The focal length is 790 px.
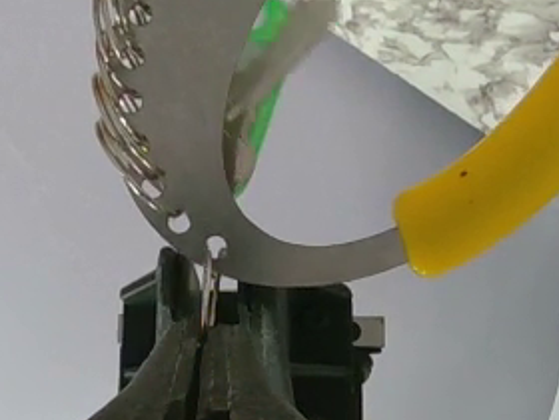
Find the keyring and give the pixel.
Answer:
[300,255]

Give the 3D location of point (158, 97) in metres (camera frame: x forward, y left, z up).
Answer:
(0.136, 0.021, 0.019)

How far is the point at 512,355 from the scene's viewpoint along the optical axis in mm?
807

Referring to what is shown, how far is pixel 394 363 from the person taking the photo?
2.562 feet

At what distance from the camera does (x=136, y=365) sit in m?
0.235

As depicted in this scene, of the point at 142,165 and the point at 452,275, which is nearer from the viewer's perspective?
the point at 142,165

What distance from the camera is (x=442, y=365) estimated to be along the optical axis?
791 millimetres

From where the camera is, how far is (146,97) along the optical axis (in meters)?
0.135

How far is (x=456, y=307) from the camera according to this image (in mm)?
794

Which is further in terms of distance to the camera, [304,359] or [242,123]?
[304,359]

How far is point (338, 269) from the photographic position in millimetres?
173

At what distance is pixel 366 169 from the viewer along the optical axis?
2.518 ft

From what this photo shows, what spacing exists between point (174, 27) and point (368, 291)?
2.170 ft

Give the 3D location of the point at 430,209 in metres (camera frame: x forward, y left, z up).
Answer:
(0.167, -0.032, 0.000)

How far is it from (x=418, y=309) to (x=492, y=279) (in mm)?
84

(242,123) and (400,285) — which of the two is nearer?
(242,123)

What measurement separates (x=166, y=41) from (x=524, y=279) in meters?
0.735

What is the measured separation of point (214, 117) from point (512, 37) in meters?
0.443
